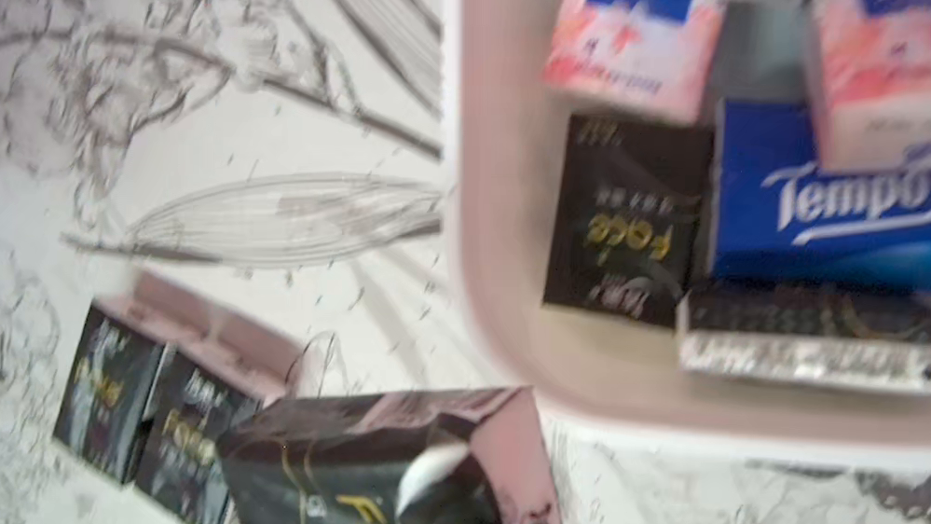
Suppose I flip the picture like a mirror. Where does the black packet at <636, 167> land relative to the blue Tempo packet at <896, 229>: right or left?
right

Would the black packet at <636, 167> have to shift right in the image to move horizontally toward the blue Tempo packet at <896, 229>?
yes

